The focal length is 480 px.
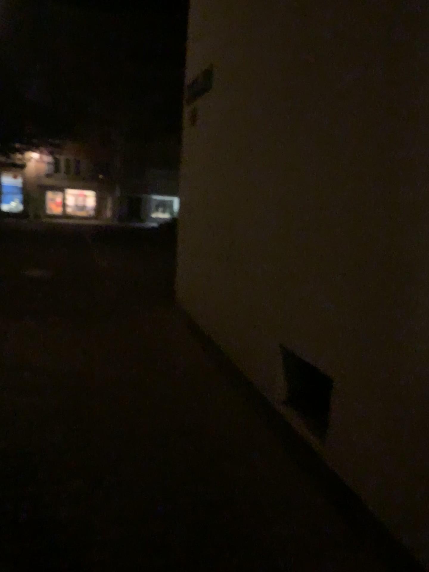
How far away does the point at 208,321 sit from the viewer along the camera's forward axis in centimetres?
457

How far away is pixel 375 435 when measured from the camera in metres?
2.07

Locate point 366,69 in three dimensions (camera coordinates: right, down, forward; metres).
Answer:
(0.69, -0.95, 2.17)

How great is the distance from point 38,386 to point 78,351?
798 millimetres

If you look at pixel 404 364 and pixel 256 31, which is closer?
pixel 404 364

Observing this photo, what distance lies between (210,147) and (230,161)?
0.64 meters

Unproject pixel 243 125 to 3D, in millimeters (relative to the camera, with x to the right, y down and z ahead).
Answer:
(230, -1185, 3705)

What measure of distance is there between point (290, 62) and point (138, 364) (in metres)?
2.58

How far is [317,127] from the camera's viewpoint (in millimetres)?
2605

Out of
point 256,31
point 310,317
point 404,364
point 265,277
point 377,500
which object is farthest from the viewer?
point 256,31

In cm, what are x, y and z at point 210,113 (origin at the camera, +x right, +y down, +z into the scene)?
(-3, -157, 457)

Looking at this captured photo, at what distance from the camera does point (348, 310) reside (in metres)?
2.29

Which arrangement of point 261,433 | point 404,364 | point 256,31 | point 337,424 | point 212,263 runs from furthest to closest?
1. point 212,263
2. point 256,31
3. point 261,433
4. point 337,424
5. point 404,364

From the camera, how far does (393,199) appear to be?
1.99 meters

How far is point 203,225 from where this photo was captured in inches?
189

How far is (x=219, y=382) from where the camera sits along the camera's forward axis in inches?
149

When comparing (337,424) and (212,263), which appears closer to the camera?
(337,424)

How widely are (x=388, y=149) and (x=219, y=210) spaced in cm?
235

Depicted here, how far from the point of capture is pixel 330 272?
96.7 inches

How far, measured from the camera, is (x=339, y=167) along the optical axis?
239 centimetres

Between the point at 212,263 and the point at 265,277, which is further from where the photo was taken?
the point at 212,263

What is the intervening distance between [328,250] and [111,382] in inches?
81.0

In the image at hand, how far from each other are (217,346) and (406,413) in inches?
101
